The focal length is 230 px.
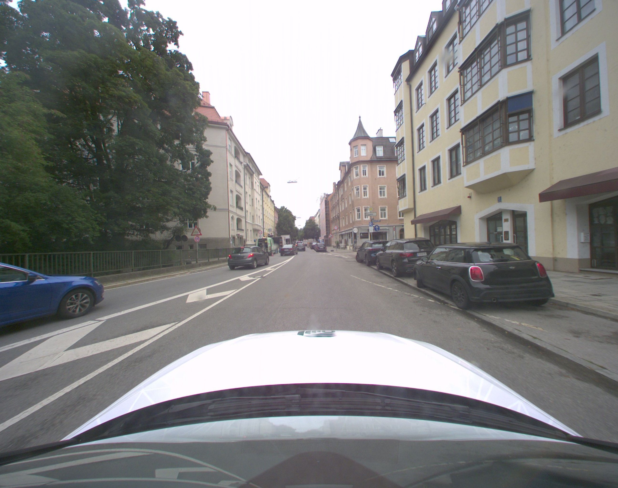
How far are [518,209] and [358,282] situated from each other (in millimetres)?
7761

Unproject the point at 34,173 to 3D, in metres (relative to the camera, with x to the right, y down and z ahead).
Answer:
(-9.53, -2.32, 7.90)

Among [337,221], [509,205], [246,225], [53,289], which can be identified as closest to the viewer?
[53,289]

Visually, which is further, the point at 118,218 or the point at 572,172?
the point at 118,218

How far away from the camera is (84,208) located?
1354cm

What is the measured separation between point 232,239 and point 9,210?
78.1 feet

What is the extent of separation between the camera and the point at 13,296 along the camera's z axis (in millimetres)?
4129

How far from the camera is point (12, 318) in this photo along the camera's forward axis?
4087 millimetres

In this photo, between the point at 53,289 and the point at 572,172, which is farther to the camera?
the point at 572,172

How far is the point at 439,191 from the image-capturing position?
15.8 metres

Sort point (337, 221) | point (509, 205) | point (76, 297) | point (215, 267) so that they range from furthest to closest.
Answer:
point (337, 221) → point (215, 267) → point (509, 205) → point (76, 297)

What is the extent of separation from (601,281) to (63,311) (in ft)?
43.9

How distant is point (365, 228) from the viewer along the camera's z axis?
37.1 m

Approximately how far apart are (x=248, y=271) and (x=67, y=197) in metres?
10.2

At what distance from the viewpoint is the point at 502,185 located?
10.5 meters

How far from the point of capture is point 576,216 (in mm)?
7977

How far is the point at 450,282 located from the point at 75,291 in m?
8.43

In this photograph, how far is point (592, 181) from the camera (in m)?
6.85

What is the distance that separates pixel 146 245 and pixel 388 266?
20.5m

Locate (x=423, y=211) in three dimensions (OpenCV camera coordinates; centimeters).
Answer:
(858, -236, 1804)

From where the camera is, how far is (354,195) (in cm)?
3752

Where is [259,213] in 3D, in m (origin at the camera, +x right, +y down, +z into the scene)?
(-12.55, -6.80, 53.92)

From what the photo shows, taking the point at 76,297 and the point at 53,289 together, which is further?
the point at 76,297
